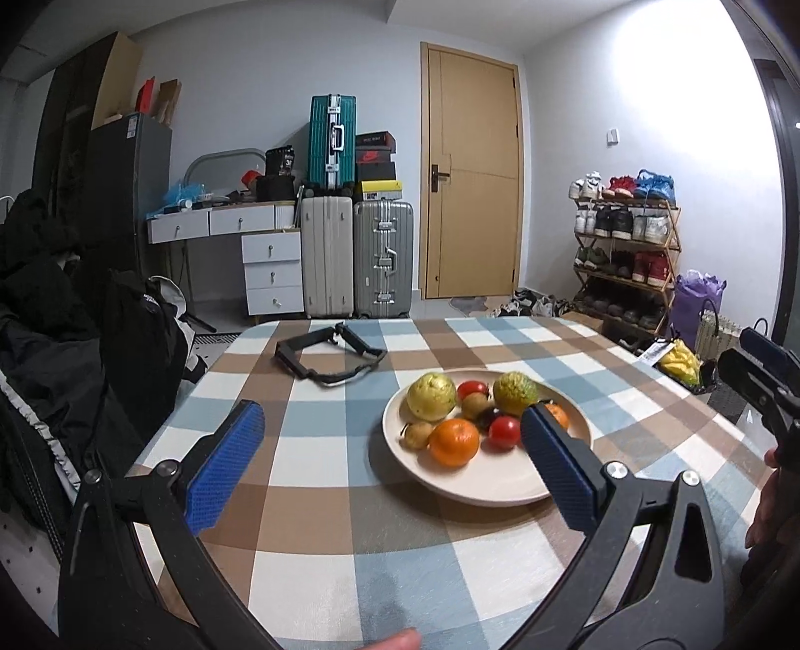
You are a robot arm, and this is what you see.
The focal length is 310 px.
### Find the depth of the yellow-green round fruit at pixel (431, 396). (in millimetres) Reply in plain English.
Along the camera's viewing axis, the yellow-green round fruit at pixel (431, 396) is 312 millimetres out.

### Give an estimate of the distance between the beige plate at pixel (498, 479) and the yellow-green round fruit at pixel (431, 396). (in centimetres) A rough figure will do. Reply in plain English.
The 3D distance between the beige plate at pixel (498, 479) and the yellow-green round fruit at pixel (431, 396) comes to 11 centimetres.

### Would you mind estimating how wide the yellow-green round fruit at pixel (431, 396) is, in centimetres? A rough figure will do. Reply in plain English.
Side to side, the width of the yellow-green round fruit at pixel (431, 396) is about 5 centimetres.

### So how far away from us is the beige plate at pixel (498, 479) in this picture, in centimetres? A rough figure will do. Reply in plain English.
Looking through the camera, the beige plate at pixel (498, 479) is about 24 centimetres away.

